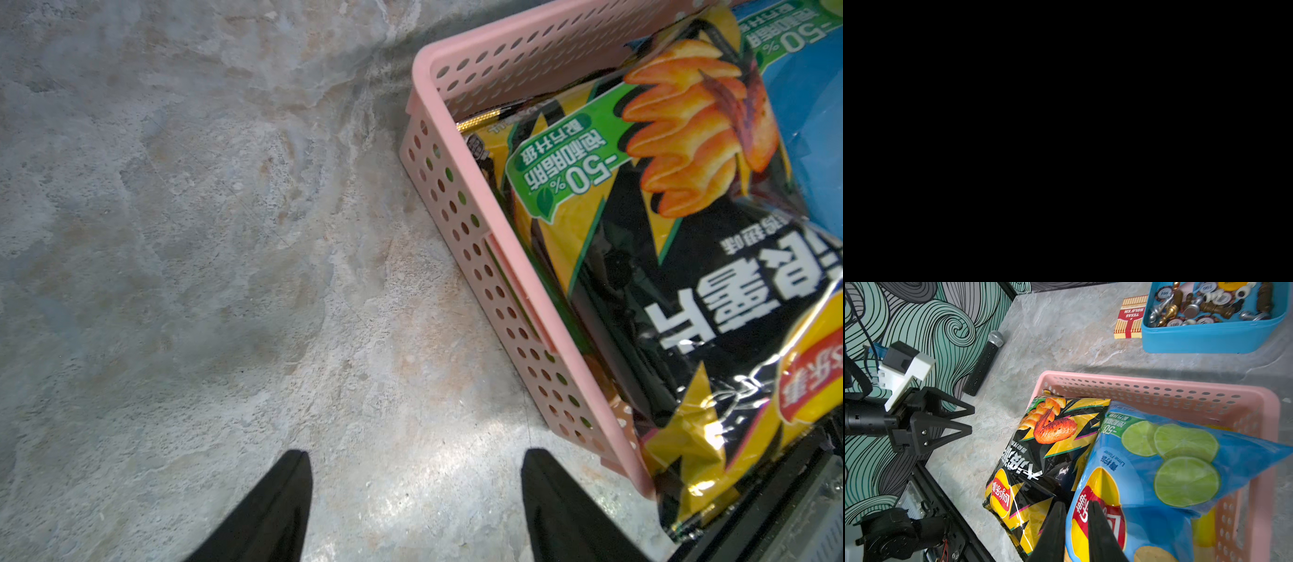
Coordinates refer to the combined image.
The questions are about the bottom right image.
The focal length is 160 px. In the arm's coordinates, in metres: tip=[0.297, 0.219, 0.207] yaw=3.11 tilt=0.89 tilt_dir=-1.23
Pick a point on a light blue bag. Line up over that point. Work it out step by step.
Light blue bag: pixel (1160, 475)
Spot straight below the gripper: (1097, 501)
Gap right in the image ≈ 0.053 m
Gap up in the image ≈ 0.020 m
Image right, in the arm's axes = (cos(yaw), sin(yaw)) = (cos(3.11), sin(3.11)) = (-1.000, 0.032)
Image up, in the arm's axes = (-sin(yaw), cos(yaw)) = (-0.032, -1.000)
Move = gap right * image right + gap up * image up = 0.053 * (-1.000, 0.032) + 0.020 * (-0.032, -1.000) = (-0.054, -0.018) m
Target = tip + move = (0.297, 0.219) + (-0.054, -0.018) = (0.243, 0.201) m
Length of the move = sqrt((-0.054)^2 + (-0.018)^2) = 0.057 m
Lined up already (within 0.02 m)? 0.057 >= 0.02, so no
